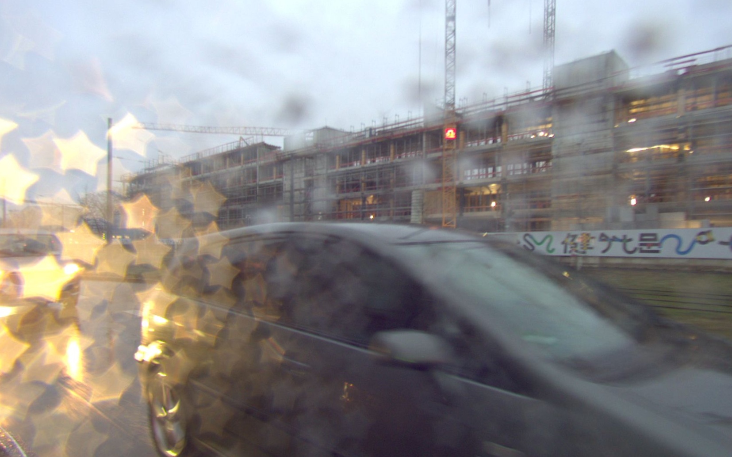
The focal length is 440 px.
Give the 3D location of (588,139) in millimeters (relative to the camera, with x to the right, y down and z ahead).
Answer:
(21482, -8368, 42336)

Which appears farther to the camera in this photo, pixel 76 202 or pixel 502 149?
pixel 502 149

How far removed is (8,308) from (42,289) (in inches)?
24.7

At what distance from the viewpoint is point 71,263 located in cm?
989

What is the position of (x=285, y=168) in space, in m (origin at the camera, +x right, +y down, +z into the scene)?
(-13.54, -9.87, 75.76)

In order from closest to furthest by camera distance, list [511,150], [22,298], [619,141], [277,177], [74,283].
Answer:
1. [22,298]
2. [74,283]
3. [619,141]
4. [511,150]
5. [277,177]

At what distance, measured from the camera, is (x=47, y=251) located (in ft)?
37.2

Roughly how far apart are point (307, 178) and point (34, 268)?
207ft

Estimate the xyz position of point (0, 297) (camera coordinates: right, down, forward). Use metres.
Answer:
(-7.18, 1.31, 8.82)

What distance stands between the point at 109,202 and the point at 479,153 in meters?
37.4

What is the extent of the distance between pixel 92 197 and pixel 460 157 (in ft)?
122

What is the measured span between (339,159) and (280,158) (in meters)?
12.8

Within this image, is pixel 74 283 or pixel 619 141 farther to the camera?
pixel 619 141

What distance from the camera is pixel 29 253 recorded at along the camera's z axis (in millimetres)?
9140

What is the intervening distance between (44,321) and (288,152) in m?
65.2

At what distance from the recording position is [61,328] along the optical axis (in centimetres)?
760

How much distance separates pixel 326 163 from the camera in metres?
68.9

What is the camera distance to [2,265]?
8946mm

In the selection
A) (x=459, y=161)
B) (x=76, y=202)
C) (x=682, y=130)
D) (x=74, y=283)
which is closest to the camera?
(x=74, y=283)

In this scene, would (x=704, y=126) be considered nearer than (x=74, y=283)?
No

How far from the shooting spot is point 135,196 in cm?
2652

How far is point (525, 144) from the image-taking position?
46760 millimetres

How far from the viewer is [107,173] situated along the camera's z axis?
3028cm
